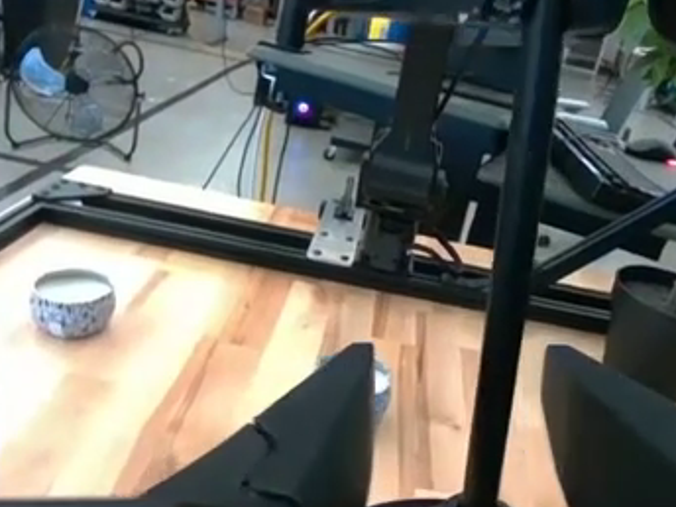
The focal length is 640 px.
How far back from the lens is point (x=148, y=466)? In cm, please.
40.6 centimeters.
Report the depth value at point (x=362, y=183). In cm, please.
62.6 centimeters.
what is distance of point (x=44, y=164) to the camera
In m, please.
2.699 meters.
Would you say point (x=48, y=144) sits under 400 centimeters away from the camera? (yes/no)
Yes.
